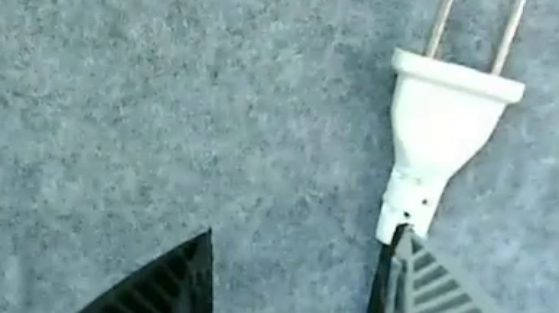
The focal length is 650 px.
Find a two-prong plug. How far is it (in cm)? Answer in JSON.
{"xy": [441, 121], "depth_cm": 12.0}
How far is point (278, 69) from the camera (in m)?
0.14
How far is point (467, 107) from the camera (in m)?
0.12
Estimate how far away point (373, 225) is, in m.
0.14
